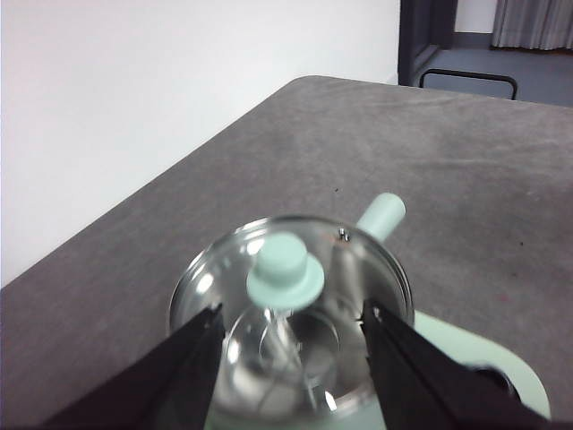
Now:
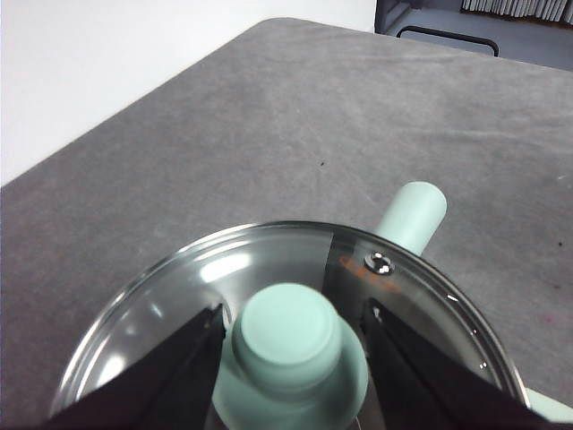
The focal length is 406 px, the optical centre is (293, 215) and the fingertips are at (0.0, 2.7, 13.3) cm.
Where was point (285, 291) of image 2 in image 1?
[283, 239]
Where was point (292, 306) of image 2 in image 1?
[285, 245]
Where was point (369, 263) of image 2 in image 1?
[337, 236]
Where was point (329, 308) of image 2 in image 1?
[303, 245]
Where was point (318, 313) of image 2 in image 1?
[297, 247]
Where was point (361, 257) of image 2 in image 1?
[333, 233]
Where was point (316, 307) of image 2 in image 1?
[296, 245]
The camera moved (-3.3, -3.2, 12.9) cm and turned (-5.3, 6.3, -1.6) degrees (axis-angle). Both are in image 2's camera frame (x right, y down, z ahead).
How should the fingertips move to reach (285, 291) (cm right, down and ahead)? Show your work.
Same point in image 1: (283, 239)
Lens distortion: small
Without the rotation = (283, 239) rotated by (5.3, -6.3, 1.6) degrees = (238, 201)
Shift in y = 201 − 291 = -90 px
Pixels from centre = 201 − 215 = -14 px
Depth = (focal length × move down − pixels from centre × move ahead) ÷ shift = (406 × (-3.2) − (-14) × 12.9) ÷ (-90) = (-1299.2 − (-180.6)) ÷ (-90) = -1118.6 ÷ (-90) = 12.4 cm
Right of the camera = (x − centre x) × depth ÷ focal length = (285 − 293) × 12.4 ÷ 406 = -0.2 cm
Down from the camera = (y − centre y) × depth ÷ focal length = (291 − 215) × 12.4 ÷ 406 = 2.3 cm
Offset = (right, down, depth) − fingertips = (-0.2, 2.3, 12.4) − (0.0, 2.7, 13.3) = (-0.2, -0.4, -0.9) cm
Between the fingers? yes
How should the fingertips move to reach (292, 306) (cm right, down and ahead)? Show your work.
Same point in image 1: (285, 245)
Lens distortion: small
Without the rotation = (285, 245) rotated by (5.3, -6.3, 1.6) degrees = (240, 207)
Shift in y = 207 − 306 = -99 px
Pixels from centre = 207 − 215 = -8 px
Depth = (focal length × move down − pixels from centre × move ahead) ÷ shift = (406 × (-3.2) − (-8) × 12.9) ÷ (-99) = (-1299.2 − (-103.2)) ÷ (-99) = -1196 ÷ (-99) = 12.1 cm
Right of the camera = (x − centre x) × depth ÷ focal length = (292 − 293) × 12.1 ÷ 406 = 0.0 cm
Down from the camera = (y − centre y) × depth ÷ focal length = (306 − 215) × 12.1 ÷ 406 = 2.7 cm
Offset = (right, down, depth) − fingertips = (0.0, 2.7, 12.1) − (0.0, 2.7, 13.3) = (0.0, 0.0, -1.2) cm
Between the fingers? yes
